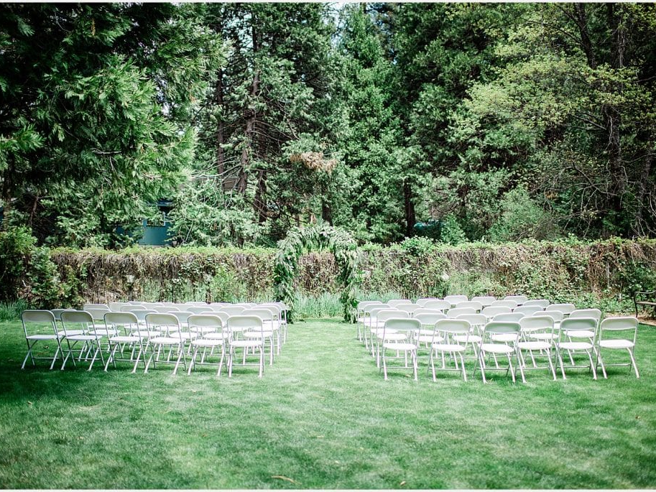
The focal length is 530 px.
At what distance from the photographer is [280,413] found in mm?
5884

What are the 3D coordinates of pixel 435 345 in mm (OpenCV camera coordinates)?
(1496, 1387, 7396)

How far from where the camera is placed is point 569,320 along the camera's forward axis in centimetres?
717

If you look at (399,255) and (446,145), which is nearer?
(399,255)

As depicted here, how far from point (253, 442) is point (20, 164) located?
5714 millimetres

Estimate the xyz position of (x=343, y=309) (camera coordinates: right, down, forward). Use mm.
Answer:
(412, 1668, 13878)

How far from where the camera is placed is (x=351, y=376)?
7.72m

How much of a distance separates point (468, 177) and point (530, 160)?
106 inches

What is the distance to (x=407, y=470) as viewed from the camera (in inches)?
171

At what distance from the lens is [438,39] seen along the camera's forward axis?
25173 millimetres

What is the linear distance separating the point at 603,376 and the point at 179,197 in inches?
689

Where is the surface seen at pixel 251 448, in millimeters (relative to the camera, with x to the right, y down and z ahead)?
(-697, 1837, 4820)

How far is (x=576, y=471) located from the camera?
432cm

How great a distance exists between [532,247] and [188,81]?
11.1 meters

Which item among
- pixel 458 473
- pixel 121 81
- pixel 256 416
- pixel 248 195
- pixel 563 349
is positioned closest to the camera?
pixel 458 473

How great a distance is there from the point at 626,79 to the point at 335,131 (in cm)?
1175

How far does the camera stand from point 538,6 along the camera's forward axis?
69.8 feet

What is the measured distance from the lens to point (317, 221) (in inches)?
985

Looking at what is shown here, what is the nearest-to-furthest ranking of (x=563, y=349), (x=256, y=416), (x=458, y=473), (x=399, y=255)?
(x=458, y=473) < (x=256, y=416) < (x=563, y=349) < (x=399, y=255)

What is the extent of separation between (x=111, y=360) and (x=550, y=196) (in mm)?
19341

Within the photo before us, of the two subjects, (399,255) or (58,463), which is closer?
(58,463)

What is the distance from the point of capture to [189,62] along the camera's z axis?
9477 mm
